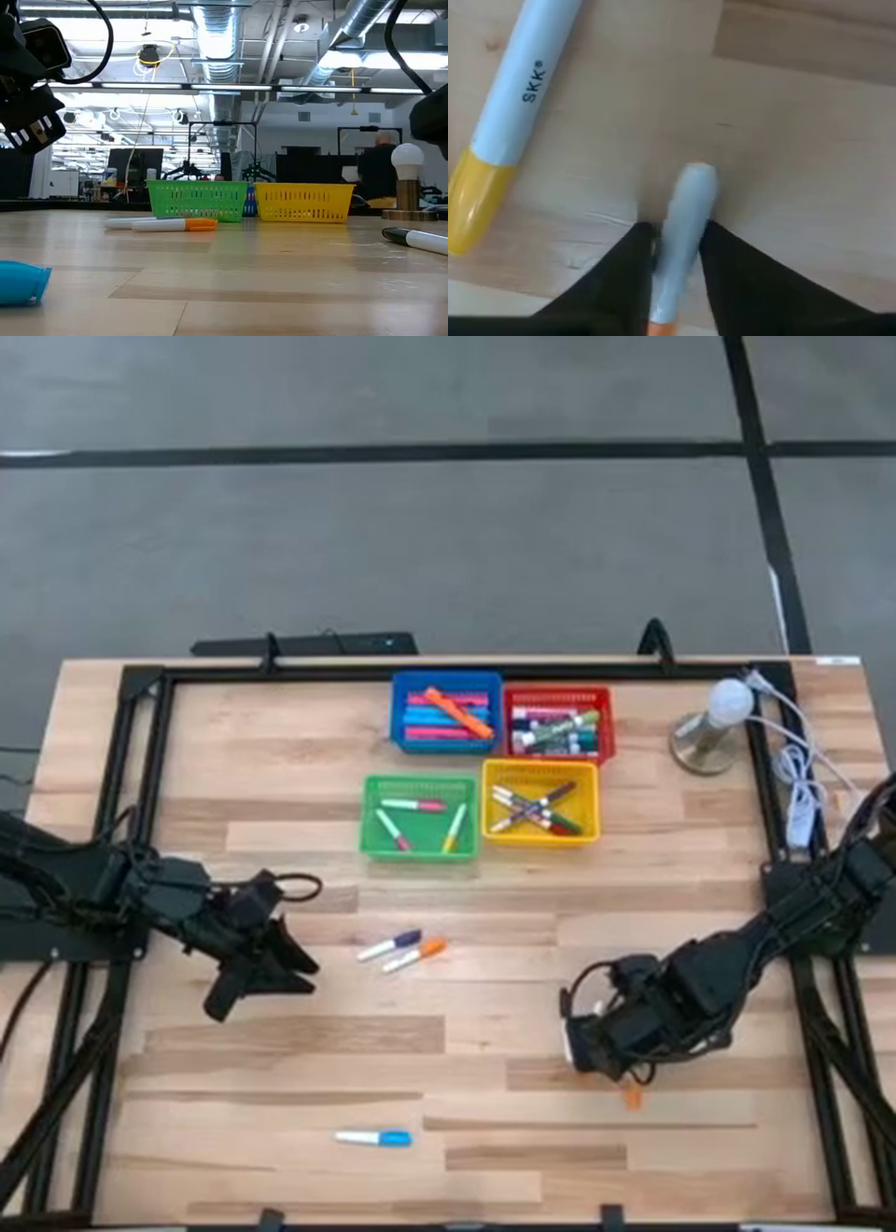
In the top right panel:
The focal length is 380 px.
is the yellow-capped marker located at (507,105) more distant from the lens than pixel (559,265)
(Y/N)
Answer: N
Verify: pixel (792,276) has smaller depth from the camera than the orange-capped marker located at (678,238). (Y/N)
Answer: Y
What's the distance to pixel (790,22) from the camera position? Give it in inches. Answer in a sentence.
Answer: The z-distance from the camera to pixel (790,22) is 2.8 inches.
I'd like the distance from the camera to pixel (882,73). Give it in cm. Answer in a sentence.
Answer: From the lens, pixel (882,73) is about 7.4 centimeters away.
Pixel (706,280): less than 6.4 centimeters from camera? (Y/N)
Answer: N
